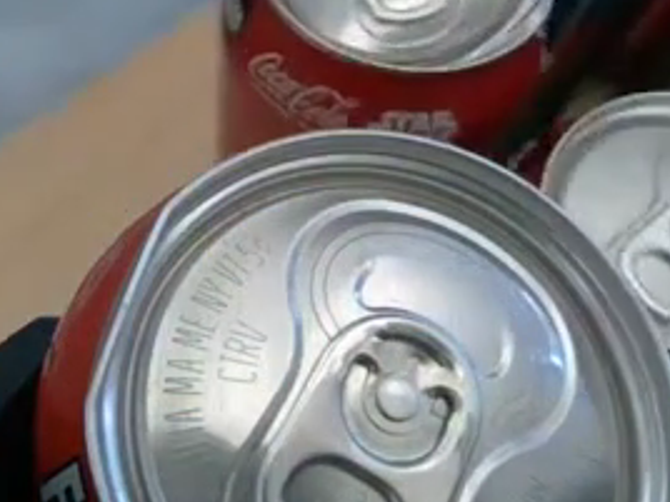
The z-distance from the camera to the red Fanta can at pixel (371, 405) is 7 centimeters.
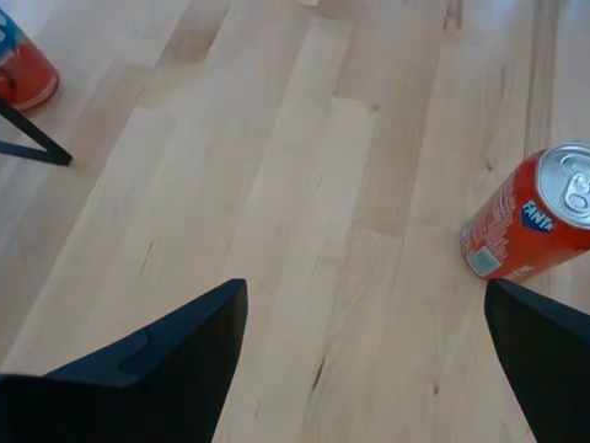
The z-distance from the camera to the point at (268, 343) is 31 centimeters.
